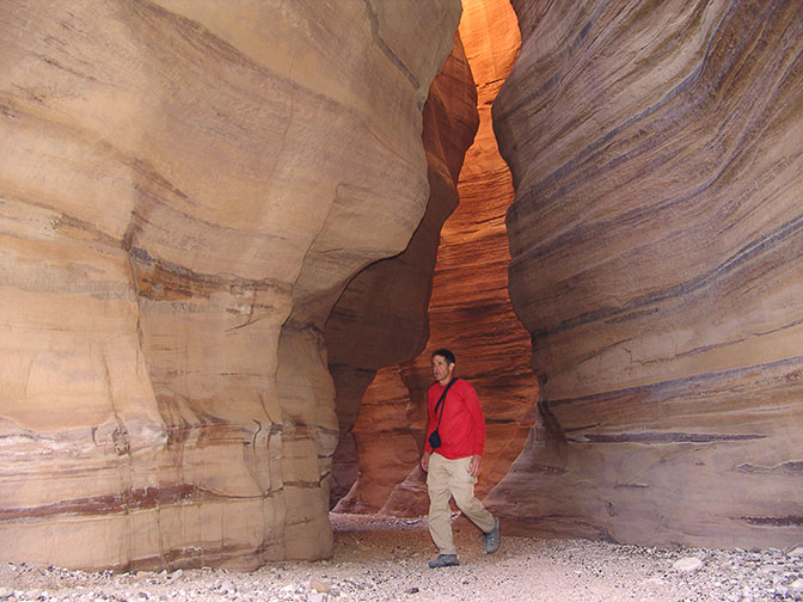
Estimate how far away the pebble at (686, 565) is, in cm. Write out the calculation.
Edge pixels: (672, 566), (704, 563)
Physical size ≈ 17.8 cm
Size in pixels = √((704 - 672)² + (566 - 563)²) = 32 px
Focal length ≈ 680 px
Depth = focal length × physical size / size in pixels = 680 × 17.8 / 32 = 378.2 cm
